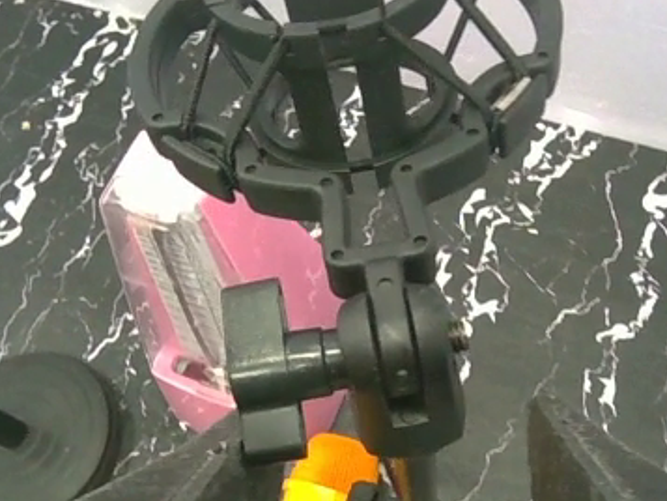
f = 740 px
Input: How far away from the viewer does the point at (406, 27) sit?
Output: 15.1 cm.
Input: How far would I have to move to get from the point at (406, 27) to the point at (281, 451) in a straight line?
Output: 8.7 cm.
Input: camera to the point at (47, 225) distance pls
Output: 52.5 cm.
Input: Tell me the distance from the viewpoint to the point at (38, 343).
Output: 48.0 cm.
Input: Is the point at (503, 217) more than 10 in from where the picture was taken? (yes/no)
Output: Yes.
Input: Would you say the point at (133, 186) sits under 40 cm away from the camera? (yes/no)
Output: Yes.
